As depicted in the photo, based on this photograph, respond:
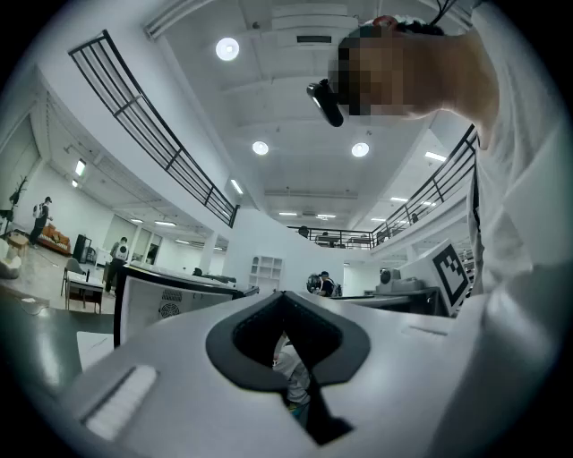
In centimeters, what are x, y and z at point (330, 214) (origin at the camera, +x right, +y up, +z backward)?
(312.2, 71.7, -842.0)

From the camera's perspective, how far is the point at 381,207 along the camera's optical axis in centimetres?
656.3

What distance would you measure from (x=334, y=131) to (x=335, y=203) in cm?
418.3

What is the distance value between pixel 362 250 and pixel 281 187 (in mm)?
4990

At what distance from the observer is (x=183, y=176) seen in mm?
2844

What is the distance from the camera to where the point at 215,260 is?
20.312 feet

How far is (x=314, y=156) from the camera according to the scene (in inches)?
195.07

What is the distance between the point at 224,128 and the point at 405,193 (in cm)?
837.8

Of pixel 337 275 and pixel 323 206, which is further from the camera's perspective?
pixel 323 206

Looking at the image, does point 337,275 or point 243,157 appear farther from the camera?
point 243,157

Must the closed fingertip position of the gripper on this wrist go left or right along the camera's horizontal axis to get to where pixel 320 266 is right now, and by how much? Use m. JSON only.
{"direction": "right", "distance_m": 1.175}

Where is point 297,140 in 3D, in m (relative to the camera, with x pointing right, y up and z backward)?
(0.560, 3.108, -4.475)

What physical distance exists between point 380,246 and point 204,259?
6256 millimetres

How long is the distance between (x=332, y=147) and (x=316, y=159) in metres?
0.835

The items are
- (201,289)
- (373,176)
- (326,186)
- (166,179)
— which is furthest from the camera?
(326,186)

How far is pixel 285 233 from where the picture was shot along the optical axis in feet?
15.273

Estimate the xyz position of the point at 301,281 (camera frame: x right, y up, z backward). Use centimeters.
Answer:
(56.7, -169.8, -387.7)

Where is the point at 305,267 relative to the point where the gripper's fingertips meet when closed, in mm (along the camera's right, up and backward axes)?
(714, -1276, -3941)

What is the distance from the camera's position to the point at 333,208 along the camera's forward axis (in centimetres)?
787.2

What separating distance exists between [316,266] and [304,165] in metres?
4.089

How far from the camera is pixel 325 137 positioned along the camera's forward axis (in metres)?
4.162

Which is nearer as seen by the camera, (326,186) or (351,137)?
(351,137)

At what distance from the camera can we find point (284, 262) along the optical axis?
4178mm

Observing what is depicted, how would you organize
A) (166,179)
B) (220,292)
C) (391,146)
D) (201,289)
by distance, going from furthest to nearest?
(391,146) → (166,179) → (220,292) → (201,289)

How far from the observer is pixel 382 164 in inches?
173.28

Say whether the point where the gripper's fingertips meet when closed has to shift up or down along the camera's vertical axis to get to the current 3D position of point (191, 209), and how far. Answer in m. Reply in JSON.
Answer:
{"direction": "up", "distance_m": 0.445}

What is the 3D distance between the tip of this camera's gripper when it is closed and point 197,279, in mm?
571
